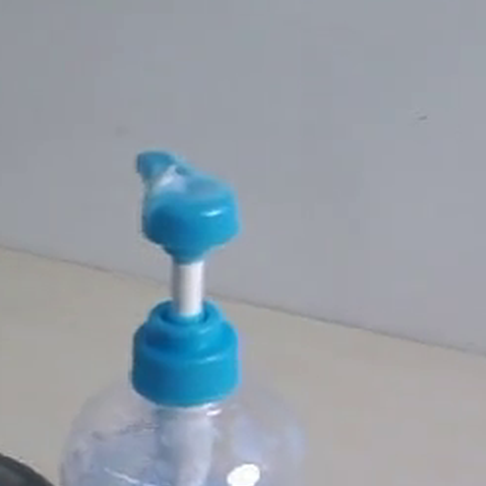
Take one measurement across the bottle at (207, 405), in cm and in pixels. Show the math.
True size ≈ 7.0 cm
Edges: (87, 405), (284, 405)
Size in the image = 284 - 87 = 197 px
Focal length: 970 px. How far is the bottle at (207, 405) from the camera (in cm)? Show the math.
Distance = focal length · true size / size in the image = 970 · 7.0 / 197 = 34.5 cm
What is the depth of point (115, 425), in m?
0.332
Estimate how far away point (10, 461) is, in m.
0.604
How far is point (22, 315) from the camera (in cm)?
78.6
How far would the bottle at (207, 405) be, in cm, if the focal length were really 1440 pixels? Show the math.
Distance = focal length · true size / size in the image = 1440 · 7.0 / 197 = 51.2 cm
